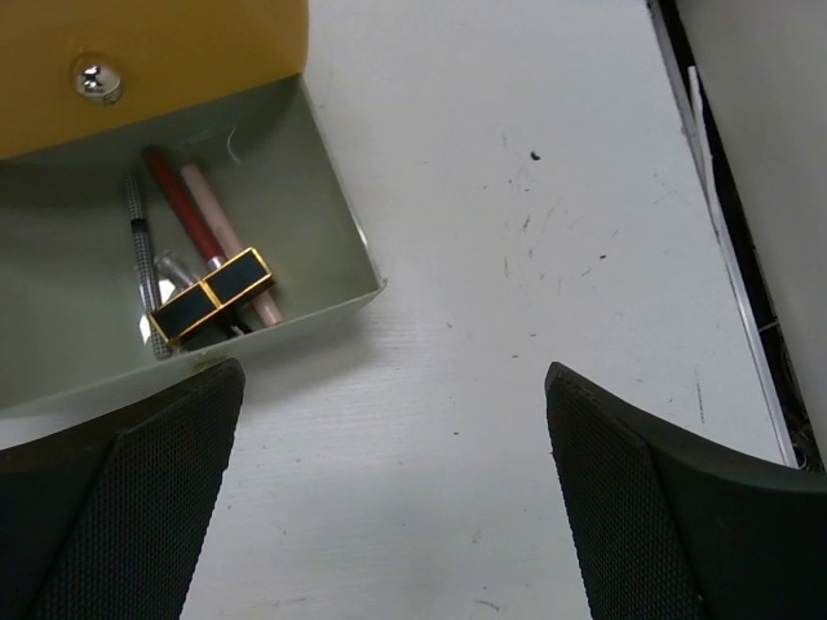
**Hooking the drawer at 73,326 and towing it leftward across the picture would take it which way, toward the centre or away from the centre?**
Away from the centre.

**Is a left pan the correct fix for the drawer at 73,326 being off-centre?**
Yes.

